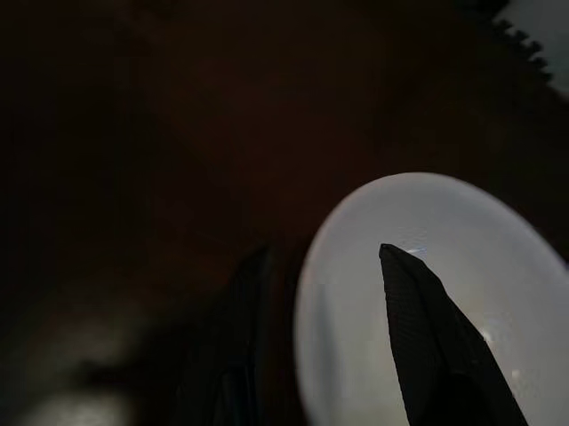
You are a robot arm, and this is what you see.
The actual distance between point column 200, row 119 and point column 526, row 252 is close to 7 in.
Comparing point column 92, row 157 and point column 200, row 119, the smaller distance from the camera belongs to point column 92, row 157.
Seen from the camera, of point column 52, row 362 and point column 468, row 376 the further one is point column 52, row 362.
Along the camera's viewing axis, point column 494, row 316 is 7 in out.
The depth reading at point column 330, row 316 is 5 in.
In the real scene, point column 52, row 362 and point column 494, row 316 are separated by 8 in, point to point.
